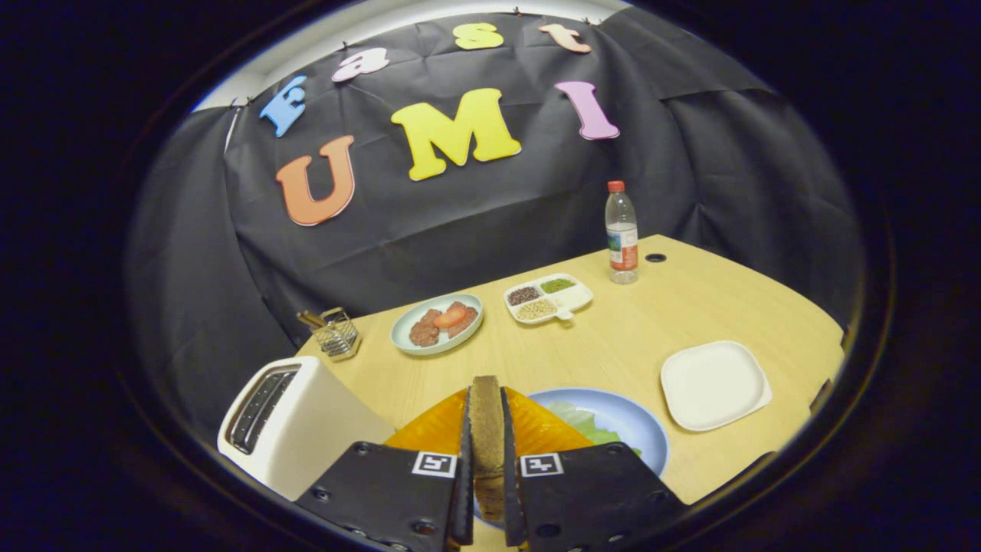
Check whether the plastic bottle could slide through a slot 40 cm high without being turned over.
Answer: yes
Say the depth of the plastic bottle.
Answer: 43 cm
